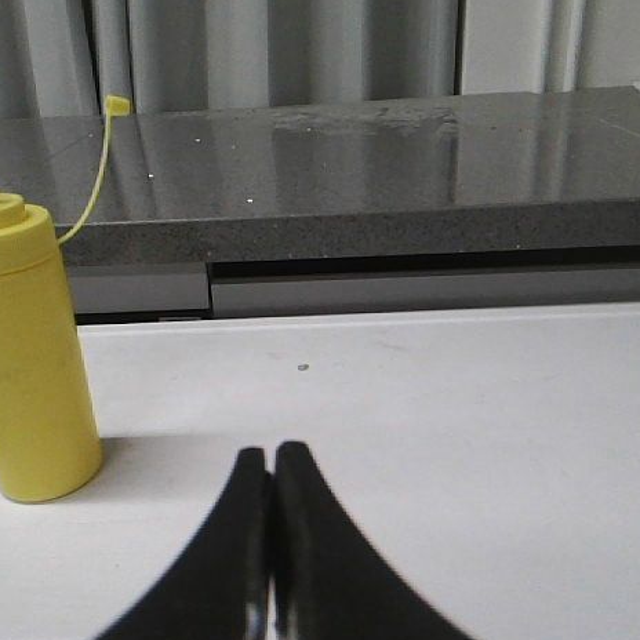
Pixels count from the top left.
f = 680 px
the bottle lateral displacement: left 138 mm
